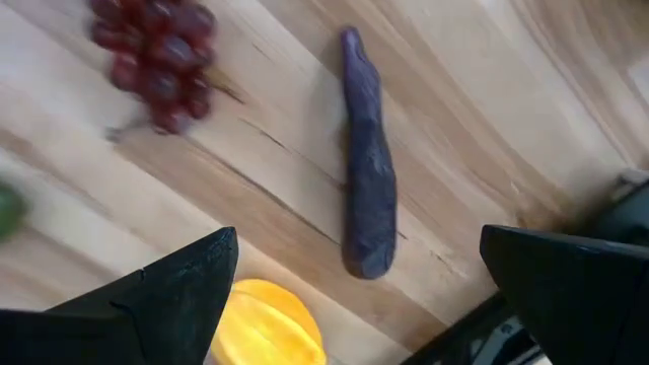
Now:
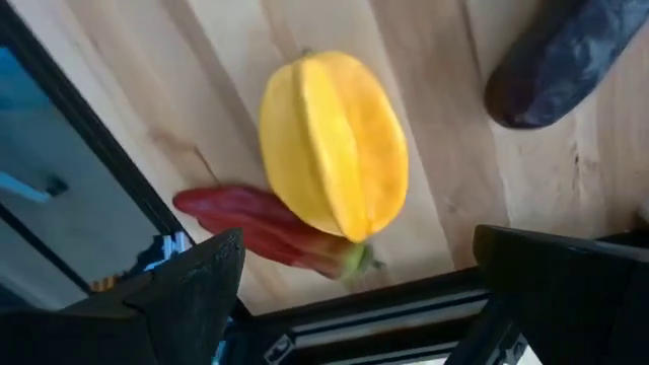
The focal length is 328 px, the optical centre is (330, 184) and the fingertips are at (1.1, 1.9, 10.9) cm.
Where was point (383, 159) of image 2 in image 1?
[294, 342]
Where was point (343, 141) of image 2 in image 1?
[258, 343]
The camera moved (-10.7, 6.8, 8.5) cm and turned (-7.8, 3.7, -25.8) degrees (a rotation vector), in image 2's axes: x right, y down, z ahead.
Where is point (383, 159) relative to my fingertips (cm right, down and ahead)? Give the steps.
Same point in image 1: (294, 342)
Lens distortion: small
Without the rotation = (294, 342) rotated by (7.8, -3.7, 25.8) degrees = (222, 259)
Parallax in x = 222 - 383 = -161 px
Pixels from centre = 222 - 330 = -108 px
Depth = (focal length · move right - pixels from centre · move ahead) / parallax = (328 · (-10.7) - (-108) · 8.5) / (-161) = (-3509.6 - (-918)) / (-161) = -2591.6 / (-161) = 16.1 cm
Right of the camera = (x - centre x) · depth / focal length = (383 - 330) · 16.1 / 328 = 2.6 cm
Down from the camera = (y - centre y) · depth / focal length = (159 - 184) · 16.1 / 328 = -1.2 cm
Offset = (right, down, depth) - fingertips = (2.6, -1.2, 16.1) - (1.1, 1.9, 10.9) = (1.5, -3.1, 5.2) cm
Would the fingertips close on that exact spot? no
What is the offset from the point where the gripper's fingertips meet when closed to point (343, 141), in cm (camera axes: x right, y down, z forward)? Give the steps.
Same point in image 1: (258, 343)
Lens distortion: small
Without the rotation = (258, 343) rotated by (7.8, -3.7, 25.8) degrees = (189, 246)
Parallax in x = 189 - 343 = -154 px
Pixels from centre = 189 - 330 = -141 px
Depth = (focal length · move right - pixels from centre · move ahead) / parallax = (328 · (-10.7) - (-141) · 8.5) / (-154) = (-3509.6 - (-1198.5)) / (-154) = -2311.1 / (-154) = 15.0 cm
Right of the camera = (x - centre x) · depth / focal length = (343 - 330) · 15.0 / 328 = 0.6 cm
Down from the camera = (y - centre y) · depth / focal length = (141 - 184) · 15.0 / 328 = -2.0 cm
Offset = (right, down, depth) - fingertips = (0.6, -2.0, 15.0) - (1.1, 1.9, 10.9) = (-0.5, -3.9, 4.1) cm
Would the fingertips close on that exact spot? no
